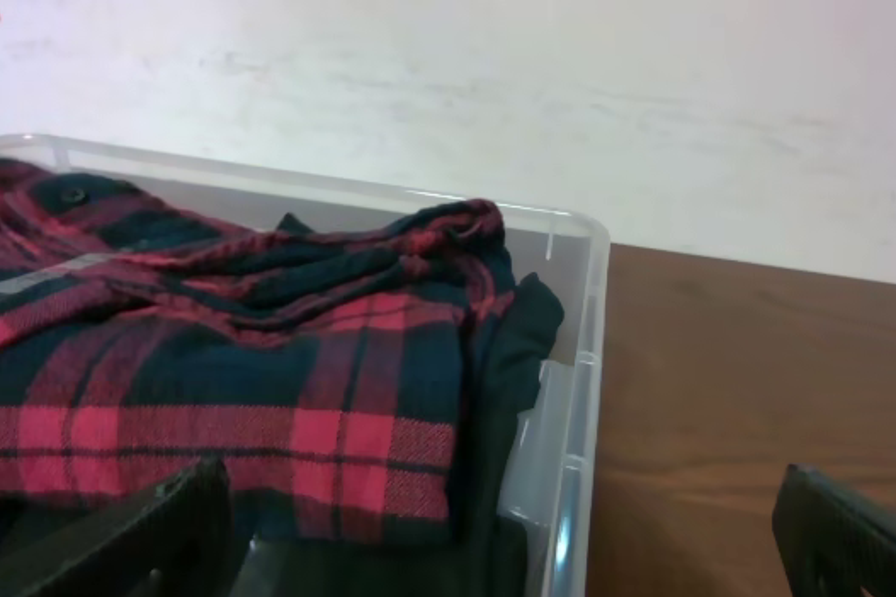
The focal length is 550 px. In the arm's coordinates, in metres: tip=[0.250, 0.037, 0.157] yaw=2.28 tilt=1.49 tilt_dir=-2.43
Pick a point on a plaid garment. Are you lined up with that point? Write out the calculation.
Plaid garment: at (191, 339)
Spot straight below the gripper: below the picture
Offset right in the picture ≈ -0.103 m
Offset up in the picture ≈ 0.086 m
Picture right, in the arm's axes = (cos(yaw), sin(yaw)) = (cos(2.28), sin(2.28)) = (-0.651, 0.759)
Picture up, in the arm's axes = (-sin(yaw), cos(yaw)) = (-0.759, -0.651)
Move = offset right × picture right + offset up × picture up = -0.103 × (-0.651, 0.759) + 0.086 × (-0.759, -0.651) = (0.002, -0.134) m
Goal = tip + move = (0.250, 0.037) + (0.002, -0.134) = (0.252, -0.097) m
Distance to move = √(0.002² + (-0.134)²) = 0.134 m
Lined up (within 0.02 m)? 0.134 ≥ 0.02, so no
